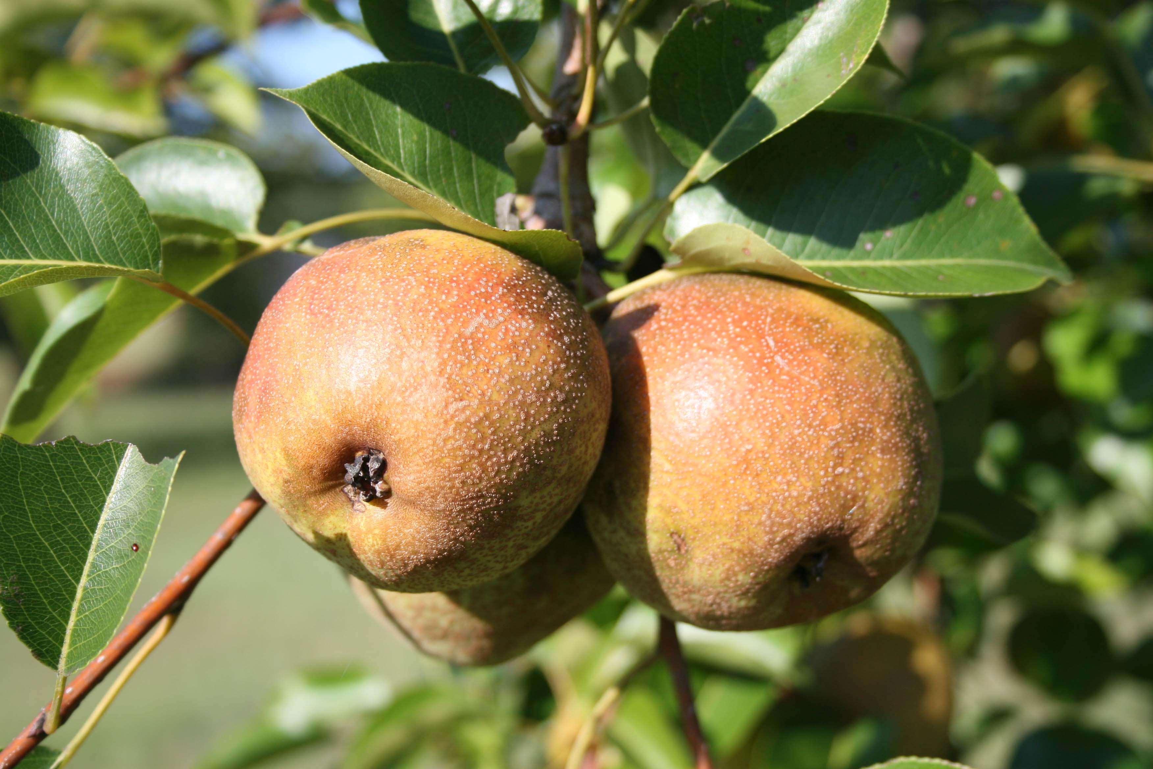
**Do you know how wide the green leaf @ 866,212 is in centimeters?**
3.6 centimetres

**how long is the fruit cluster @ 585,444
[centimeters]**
13.2 centimetres

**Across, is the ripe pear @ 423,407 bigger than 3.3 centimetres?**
yes

